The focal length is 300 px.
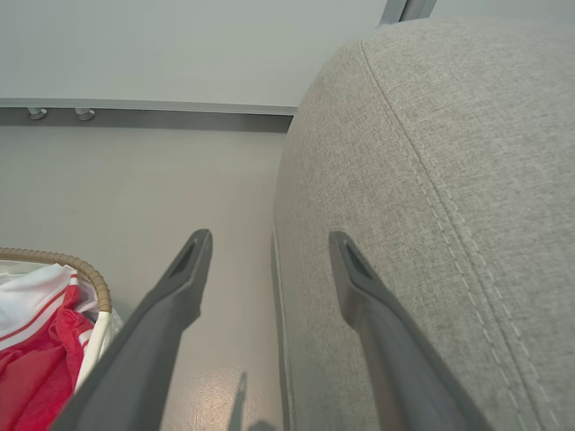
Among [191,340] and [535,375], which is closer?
[535,375]

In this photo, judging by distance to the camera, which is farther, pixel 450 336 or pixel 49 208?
pixel 49 208

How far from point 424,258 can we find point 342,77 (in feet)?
0.494

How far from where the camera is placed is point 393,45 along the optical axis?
0.208 meters

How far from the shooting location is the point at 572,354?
95 millimetres

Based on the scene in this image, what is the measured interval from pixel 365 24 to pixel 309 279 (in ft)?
1.481

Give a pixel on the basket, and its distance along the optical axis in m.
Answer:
(97, 281), 0.255 m

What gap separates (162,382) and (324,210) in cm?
14.1

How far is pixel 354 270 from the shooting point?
0.088 meters

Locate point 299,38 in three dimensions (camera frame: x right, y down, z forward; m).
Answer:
(0.019, -0.287, 0.473)

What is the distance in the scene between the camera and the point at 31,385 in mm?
226

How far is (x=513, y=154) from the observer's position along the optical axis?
5.35 inches

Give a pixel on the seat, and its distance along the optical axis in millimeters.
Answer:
(475, 179), 135 millimeters

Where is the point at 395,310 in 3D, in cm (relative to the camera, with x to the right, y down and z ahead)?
(2.7, 2.4, 7.6)

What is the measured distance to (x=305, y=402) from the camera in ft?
0.654

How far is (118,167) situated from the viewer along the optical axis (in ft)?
1.715

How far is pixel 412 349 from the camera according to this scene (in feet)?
0.219

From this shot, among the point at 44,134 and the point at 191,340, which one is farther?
the point at 44,134

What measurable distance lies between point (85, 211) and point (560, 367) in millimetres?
561
